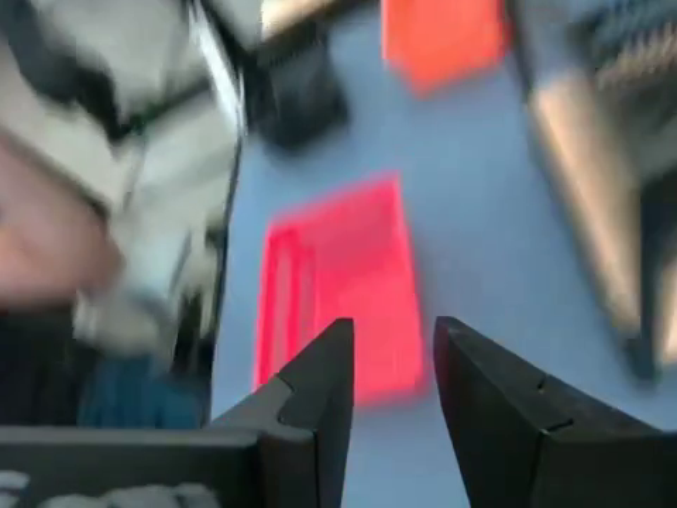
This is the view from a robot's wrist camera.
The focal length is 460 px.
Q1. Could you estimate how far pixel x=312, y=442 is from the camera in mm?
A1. 55

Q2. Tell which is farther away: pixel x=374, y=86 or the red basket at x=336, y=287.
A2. pixel x=374, y=86

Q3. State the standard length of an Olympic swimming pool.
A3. 50 metres

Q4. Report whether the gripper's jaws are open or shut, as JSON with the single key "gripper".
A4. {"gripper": "open"}

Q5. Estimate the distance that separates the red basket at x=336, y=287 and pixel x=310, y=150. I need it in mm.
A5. 180

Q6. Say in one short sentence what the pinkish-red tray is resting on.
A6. The pinkish-red tray is resting on a blue-grey surface.

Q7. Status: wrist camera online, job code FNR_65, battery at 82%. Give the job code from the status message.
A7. FNR_65

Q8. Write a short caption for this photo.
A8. Gripper above a bright tray

